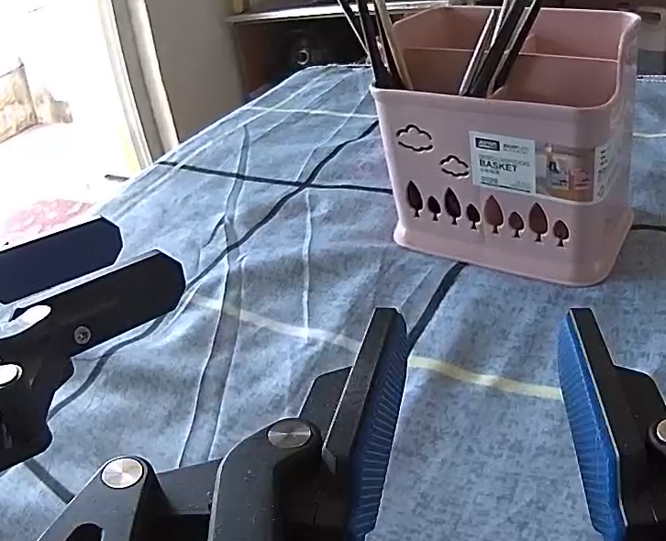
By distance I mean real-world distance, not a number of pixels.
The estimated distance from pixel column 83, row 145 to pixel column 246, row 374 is 266 cm.
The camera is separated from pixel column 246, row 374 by 31 cm.
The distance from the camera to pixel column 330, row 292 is 35 cm.
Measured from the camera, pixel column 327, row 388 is 10 cm away.
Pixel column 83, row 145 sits 259 cm from the camera.
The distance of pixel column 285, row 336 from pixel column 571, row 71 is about 22 cm.
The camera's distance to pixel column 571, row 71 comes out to 28 cm.
